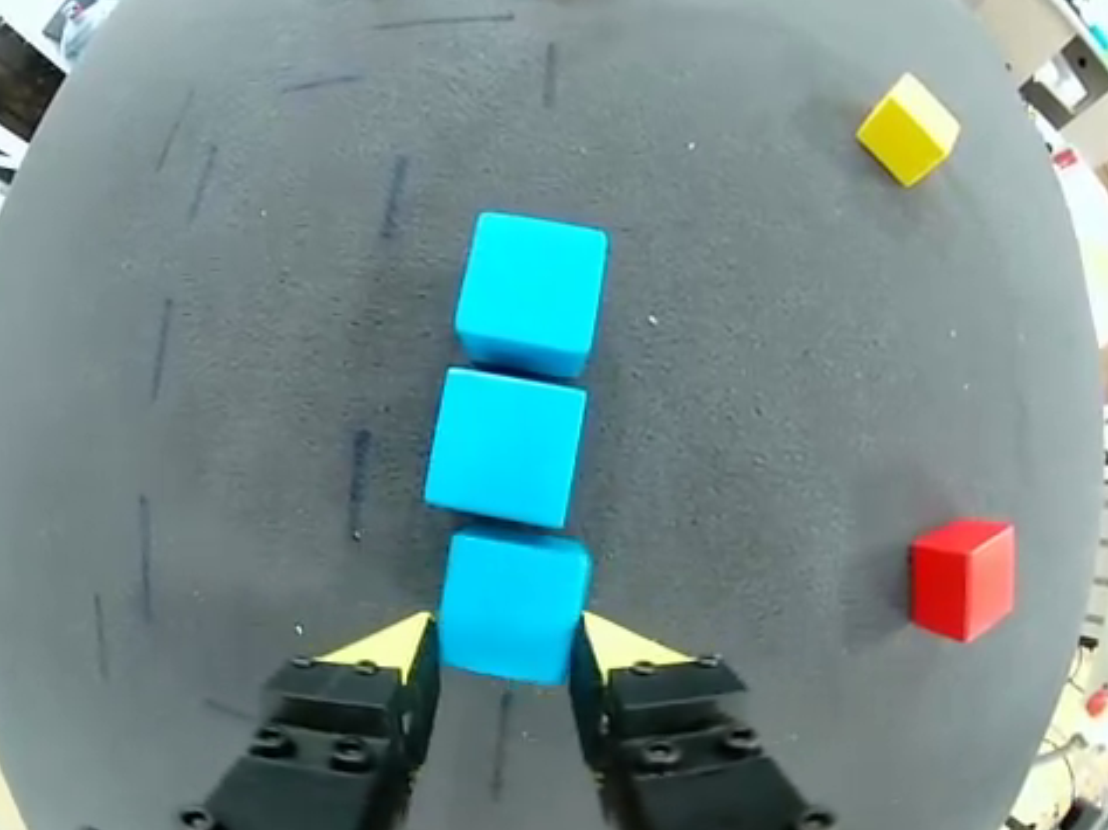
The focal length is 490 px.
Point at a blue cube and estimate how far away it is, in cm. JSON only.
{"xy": [536, 272], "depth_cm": 10.5}
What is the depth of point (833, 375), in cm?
12.6
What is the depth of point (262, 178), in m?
0.143
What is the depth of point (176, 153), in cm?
14.8
